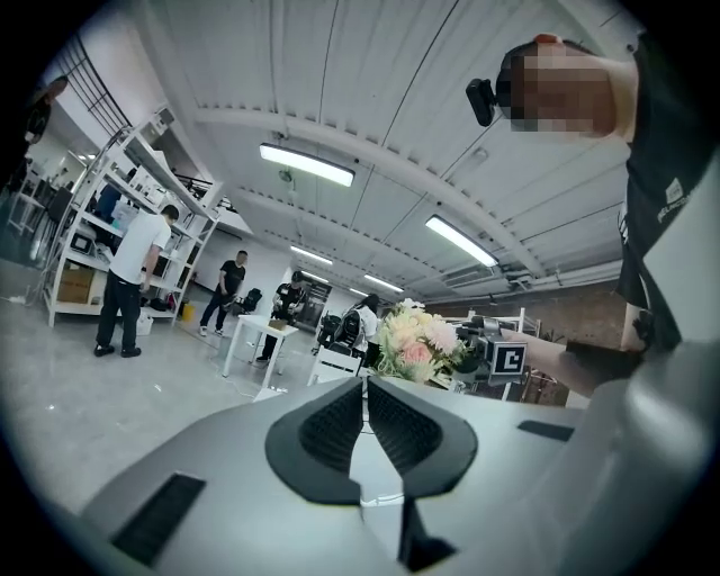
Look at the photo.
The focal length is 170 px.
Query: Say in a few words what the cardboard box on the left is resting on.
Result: A white shelving unit
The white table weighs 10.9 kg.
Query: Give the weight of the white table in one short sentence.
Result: The white table weighs 10.9 kg.
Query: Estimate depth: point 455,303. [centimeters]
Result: 401 centimetres.
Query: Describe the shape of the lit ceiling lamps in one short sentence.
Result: The ceiling lamps are long, narrow rectangles.
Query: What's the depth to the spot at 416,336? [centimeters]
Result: 25 centimetres.
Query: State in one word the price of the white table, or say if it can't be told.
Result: Unknown
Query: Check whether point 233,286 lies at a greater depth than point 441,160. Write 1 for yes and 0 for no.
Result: 1
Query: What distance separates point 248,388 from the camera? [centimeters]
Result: 153 centimetres.
